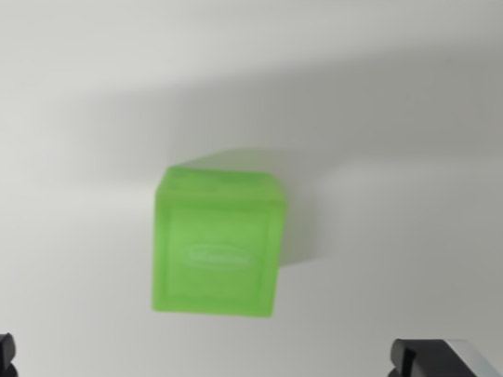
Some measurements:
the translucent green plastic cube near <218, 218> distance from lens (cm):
19
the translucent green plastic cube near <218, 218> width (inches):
2
